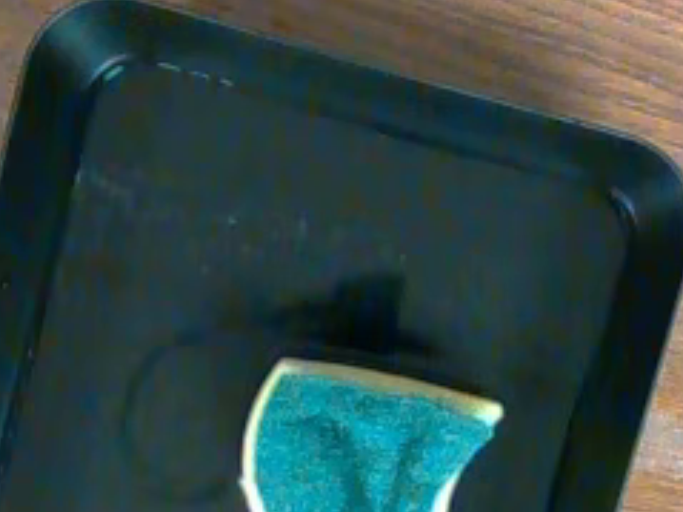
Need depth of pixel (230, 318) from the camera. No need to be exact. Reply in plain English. Pixel (230, 318) is at a depth of 30 centimetres.
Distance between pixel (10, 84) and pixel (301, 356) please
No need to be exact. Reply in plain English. The distance separating pixel (10, 84) and pixel (301, 356) is roughly 12 centimetres.
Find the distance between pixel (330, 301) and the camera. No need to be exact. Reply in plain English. Pixel (330, 301) lies at roughly 30 centimetres from the camera.
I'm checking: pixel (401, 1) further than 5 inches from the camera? yes
